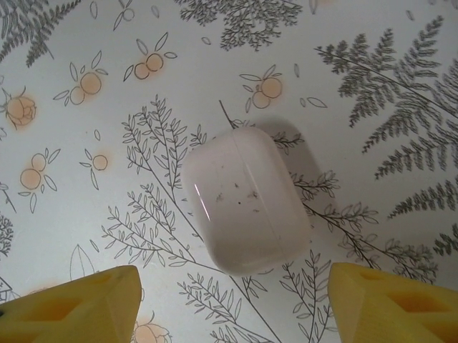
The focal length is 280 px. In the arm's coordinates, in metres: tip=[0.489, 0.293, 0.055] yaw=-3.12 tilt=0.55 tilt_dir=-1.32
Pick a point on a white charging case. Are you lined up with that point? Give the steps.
White charging case: at (247, 200)
Spot straight below the gripper: (240, 264)
Error right in the image ~ 0.004 m
Error up in the image ~ 0.025 m
Image right, in the arm's axes = (cos(yaw), sin(yaw)) = (cos(-3.12), sin(-3.12)) = (-1.000, -0.022)
Image up, in the arm's axes = (-sin(yaw), cos(yaw)) = (0.022, -1.000)
Move = error right * image right + error up * image up = 0.004 * (-1.000, -0.022) + 0.025 * (0.022, -1.000) = (-0.003, -0.025) m
New position = tip + move = (0.489, 0.293) + (-0.003, -0.025) = (0.486, 0.268) m
Length of the move = sqrt((-0.003)**2 + (-0.025)**2) = 0.025 m
Lined up (within 0.02 m)? 0.025 >= 0.02, so no
